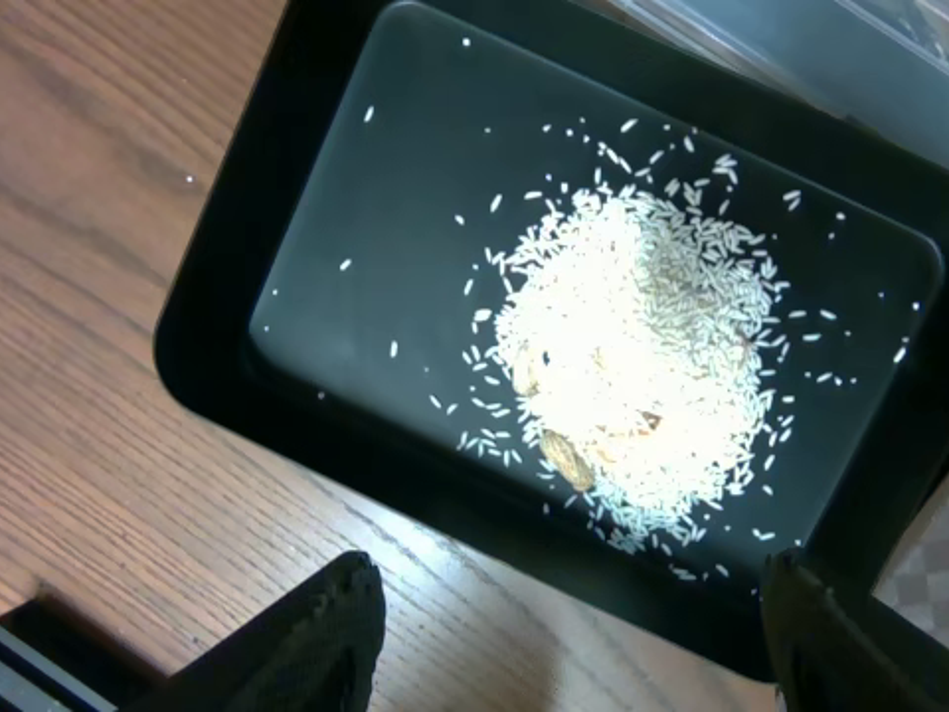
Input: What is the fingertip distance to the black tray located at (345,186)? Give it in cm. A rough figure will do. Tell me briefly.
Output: About 22 centimetres from the black tray located at (345,186).
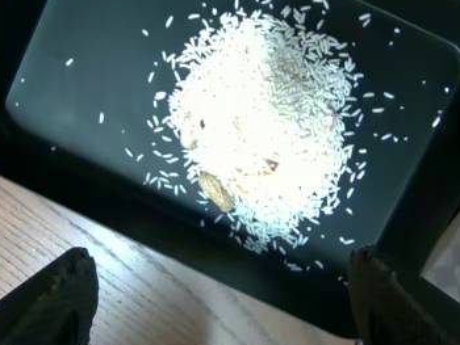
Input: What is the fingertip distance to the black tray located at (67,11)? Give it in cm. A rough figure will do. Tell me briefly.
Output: About 22 centimetres from the black tray located at (67,11).
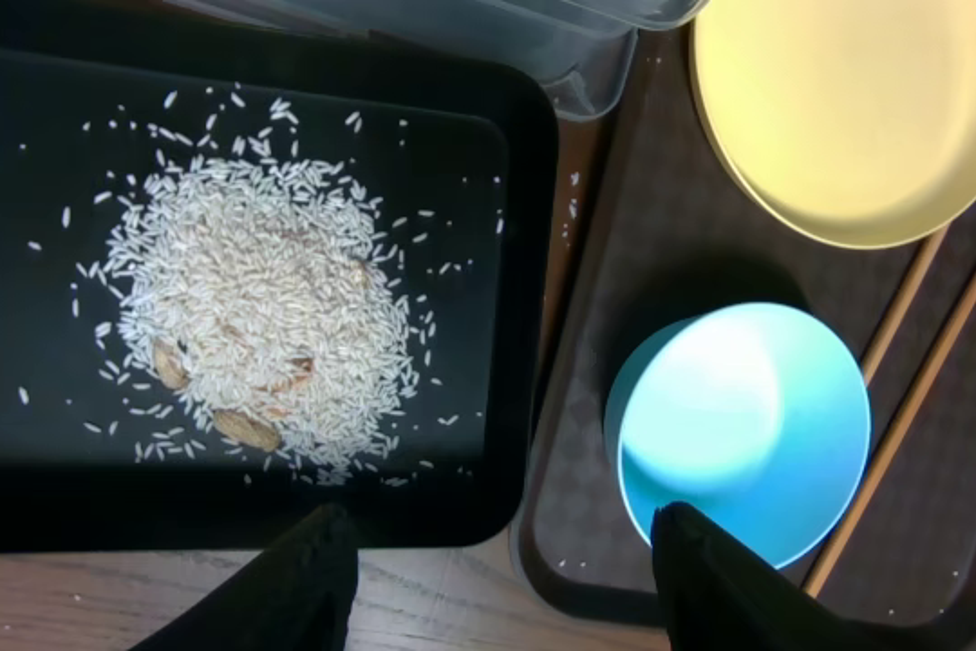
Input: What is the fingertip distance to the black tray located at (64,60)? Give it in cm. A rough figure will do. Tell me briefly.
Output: About 25 centimetres from the black tray located at (64,60).
